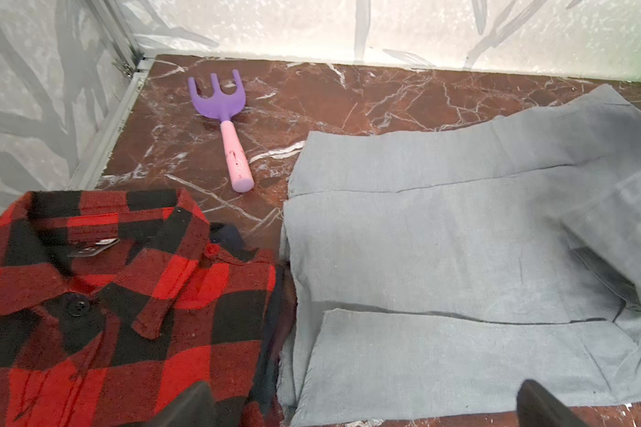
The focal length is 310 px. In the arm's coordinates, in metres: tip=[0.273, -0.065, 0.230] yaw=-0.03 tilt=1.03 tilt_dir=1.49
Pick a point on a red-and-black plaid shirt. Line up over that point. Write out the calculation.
Red-and-black plaid shirt: at (93, 331)
Spot straight below the gripper: (340, 420)
Offset right in the picture: about -0.187 m
Offset up in the picture: about 0.052 m
Picture right, in the arm's axes = (cos(yaw), sin(yaw)) = (cos(-0.03), sin(-0.03)) = (1.000, -0.030)
Picture up, in the arm's axes = (-sin(yaw), cos(yaw)) = (0.030, 1.000)
Move = offset right * picture right + offset up * picture up = -0.187 * (1.000, -0.030) + 0.052 * (0.030, 1.000) = (-0.185, 0.058) m
New position = tip + move = (0.273, -0.065) + (-0.185, 0.058) = (0.088, -0.007) m
Distance to move = sqrt((-0.185)^2 + 0.058^2) = 0.194 m
Lined up before moving (within 0.02 m)? 0.194 >= 0.02, so no
